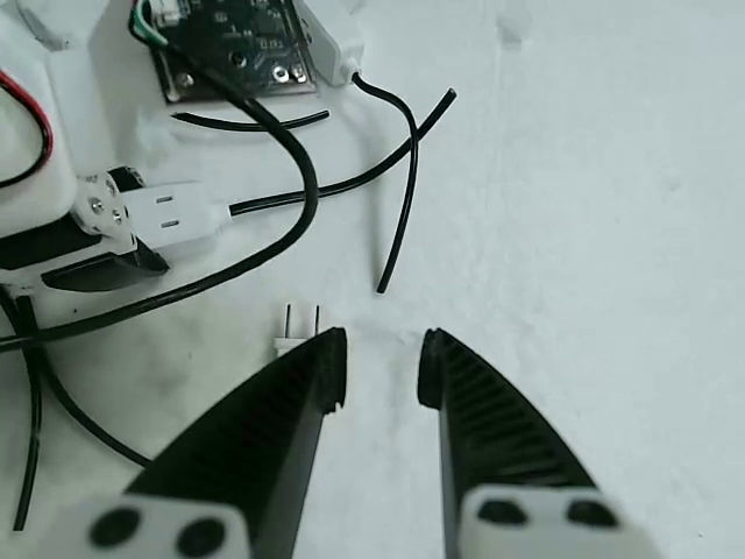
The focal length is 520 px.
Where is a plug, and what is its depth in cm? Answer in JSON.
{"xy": [332, 32], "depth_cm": 26.7}
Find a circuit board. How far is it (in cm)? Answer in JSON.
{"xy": [249, 40], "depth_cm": 28.0}
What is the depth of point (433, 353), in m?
0.13
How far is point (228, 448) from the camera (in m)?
0.09
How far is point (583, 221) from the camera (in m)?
0.28
